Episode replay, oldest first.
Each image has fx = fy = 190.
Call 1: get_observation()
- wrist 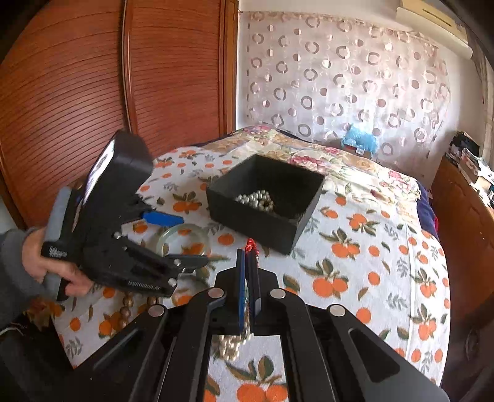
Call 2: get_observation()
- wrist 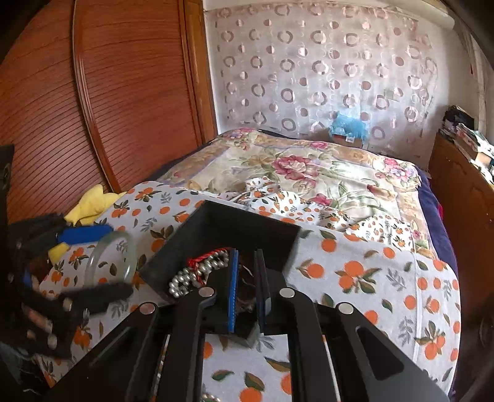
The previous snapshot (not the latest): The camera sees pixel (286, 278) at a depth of 204 millimetres.
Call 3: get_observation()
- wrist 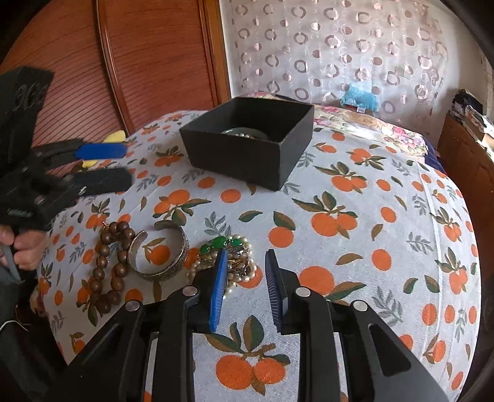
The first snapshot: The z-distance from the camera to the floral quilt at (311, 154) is 1171 millimetres.
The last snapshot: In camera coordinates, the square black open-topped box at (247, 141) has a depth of 165 millimetres.
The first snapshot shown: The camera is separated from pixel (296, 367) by 43 millimetres.
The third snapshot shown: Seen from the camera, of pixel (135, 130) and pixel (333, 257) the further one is pixel (135, 130).
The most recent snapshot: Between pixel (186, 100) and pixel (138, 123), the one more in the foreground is pixel (138, 123).
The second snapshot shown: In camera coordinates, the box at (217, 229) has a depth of 250 millimetres.
